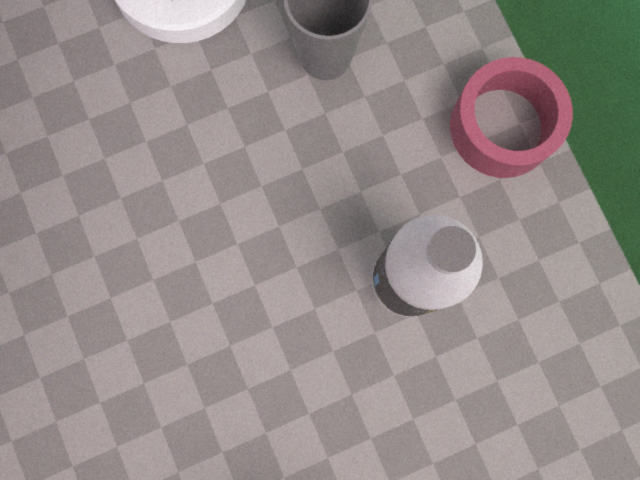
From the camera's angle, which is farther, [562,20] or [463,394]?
[562,20]

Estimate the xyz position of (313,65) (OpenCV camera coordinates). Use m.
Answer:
(-0.006, -0.161, 0.635)

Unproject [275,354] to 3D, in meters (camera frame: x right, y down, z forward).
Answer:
(-0.041, 0.105, 0.632)

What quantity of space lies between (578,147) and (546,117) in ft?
1.391

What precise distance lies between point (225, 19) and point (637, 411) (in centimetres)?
53.1

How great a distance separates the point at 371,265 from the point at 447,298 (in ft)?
0.543

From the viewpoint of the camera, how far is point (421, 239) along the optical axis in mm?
473

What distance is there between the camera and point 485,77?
2.050 ft

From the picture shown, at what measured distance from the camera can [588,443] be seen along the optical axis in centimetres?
62.3

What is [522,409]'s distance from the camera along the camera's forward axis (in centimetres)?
62.7

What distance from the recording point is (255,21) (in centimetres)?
68.2

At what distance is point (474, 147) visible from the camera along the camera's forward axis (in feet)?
2.032

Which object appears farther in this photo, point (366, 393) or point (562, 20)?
point (562, 20)

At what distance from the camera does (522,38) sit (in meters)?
1.065

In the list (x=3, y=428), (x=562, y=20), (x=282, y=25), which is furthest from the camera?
(x=562, y=20)

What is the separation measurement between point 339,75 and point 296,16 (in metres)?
0.078

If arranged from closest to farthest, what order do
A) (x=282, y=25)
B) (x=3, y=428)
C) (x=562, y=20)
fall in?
(x=3, y=428) → (x=282, y=25) → (x=562, y=20)

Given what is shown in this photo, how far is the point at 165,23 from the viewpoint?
0.644 metres

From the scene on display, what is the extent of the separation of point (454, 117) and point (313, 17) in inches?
6.40

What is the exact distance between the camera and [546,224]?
25.73 inches

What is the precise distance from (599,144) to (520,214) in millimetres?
397

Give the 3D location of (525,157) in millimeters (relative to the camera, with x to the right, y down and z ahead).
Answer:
(183, -74, 614)
